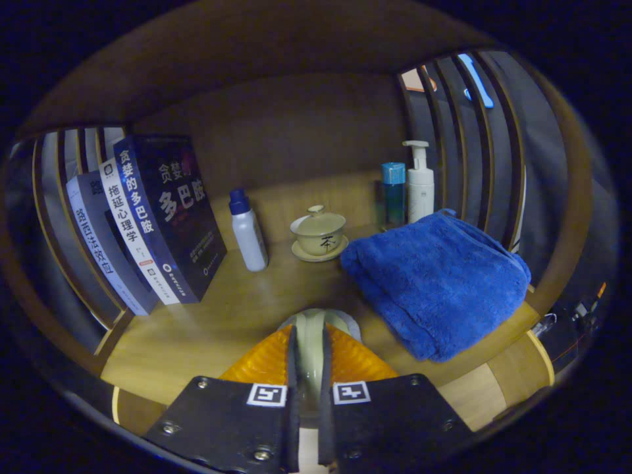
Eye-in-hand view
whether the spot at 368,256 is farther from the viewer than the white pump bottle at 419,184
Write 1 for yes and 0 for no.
0
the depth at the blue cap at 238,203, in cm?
27.5 cm.
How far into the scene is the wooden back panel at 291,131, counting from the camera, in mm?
324 mm.
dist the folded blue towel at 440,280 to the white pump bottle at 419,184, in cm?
20.3 cm.
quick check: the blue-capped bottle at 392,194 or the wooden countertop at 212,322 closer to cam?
The wooden countertop.
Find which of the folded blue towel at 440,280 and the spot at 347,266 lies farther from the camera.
The spot at 347,266.
